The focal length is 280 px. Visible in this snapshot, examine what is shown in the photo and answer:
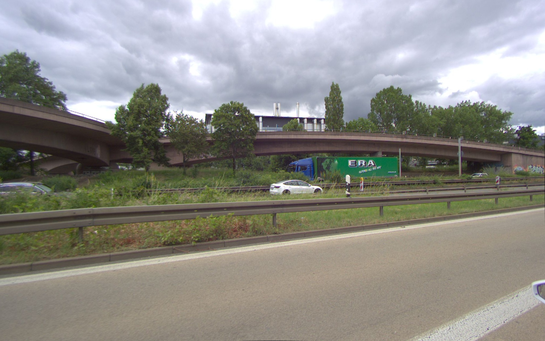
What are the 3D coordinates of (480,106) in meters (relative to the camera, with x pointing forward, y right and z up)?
(77.56, 57.04, 17.66)

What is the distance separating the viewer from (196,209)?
5.95 metres

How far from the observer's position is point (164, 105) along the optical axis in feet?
130

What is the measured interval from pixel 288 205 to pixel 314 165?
28.6m

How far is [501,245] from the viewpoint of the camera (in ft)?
19.4

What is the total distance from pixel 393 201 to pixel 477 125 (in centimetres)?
8057

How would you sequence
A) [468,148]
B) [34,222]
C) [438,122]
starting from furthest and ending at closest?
[438,122] → [468,148] → [34,222]

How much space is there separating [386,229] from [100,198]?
9.03 m

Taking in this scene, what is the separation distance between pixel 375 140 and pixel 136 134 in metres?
39.4

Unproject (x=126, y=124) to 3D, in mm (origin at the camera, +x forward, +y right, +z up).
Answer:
(36575, -19375, 6065)

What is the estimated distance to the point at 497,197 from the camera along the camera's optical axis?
48.0ft

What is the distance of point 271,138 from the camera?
5064 centimetres

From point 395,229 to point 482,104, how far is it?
92012 millimetres

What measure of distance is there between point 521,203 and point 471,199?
2696mm

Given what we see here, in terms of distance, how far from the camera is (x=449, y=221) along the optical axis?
8.73 m

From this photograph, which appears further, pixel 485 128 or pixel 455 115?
pixel 485 128

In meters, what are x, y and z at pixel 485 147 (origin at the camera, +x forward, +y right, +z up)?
(56.40, 42.52, 4.95)

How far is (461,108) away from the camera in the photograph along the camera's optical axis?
75719mm

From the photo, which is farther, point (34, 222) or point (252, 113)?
point (252, 113)

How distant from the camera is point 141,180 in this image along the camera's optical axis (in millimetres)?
21553

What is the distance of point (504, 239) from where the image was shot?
6.49 metres

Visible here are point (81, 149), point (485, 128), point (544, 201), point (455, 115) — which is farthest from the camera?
point (485, 128)

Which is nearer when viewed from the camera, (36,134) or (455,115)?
(36,134)
